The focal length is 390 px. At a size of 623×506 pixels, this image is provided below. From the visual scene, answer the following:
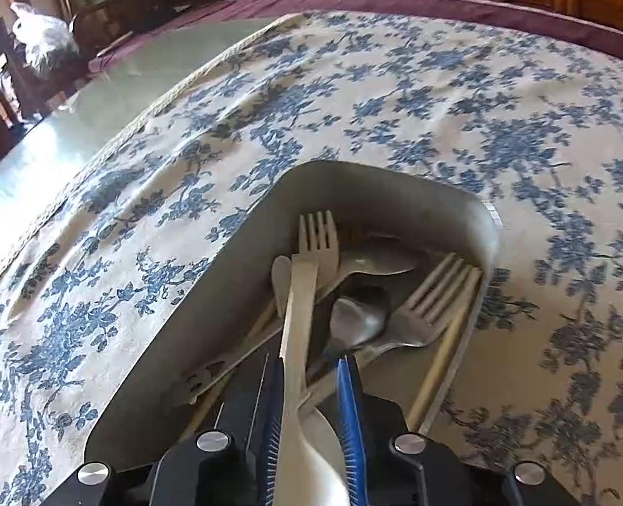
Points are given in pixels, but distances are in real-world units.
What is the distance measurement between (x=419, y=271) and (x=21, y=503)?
0.305m

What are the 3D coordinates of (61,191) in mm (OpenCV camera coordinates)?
(-297, -77, 393)

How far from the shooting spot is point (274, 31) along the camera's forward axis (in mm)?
542

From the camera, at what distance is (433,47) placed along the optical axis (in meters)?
0.414

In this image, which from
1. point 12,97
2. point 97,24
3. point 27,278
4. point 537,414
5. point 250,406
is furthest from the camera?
point 97,24

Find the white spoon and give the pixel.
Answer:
(297, 453)

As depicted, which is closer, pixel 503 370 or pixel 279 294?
pixel 503 370

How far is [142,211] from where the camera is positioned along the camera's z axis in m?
0.320

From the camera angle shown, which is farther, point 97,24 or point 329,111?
point 97,24

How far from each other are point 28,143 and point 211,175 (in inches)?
20.42

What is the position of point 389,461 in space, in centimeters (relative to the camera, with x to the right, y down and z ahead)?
(1.6, 4.1, 6.9)

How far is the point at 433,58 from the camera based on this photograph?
1.304ft

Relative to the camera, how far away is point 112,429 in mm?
148

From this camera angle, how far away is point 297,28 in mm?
531

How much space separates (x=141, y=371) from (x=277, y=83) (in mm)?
354

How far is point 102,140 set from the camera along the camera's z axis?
450 mm

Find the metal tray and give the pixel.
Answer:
(376, 187)

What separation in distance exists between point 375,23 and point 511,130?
0.327 m

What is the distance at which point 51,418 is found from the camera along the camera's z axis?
204mm
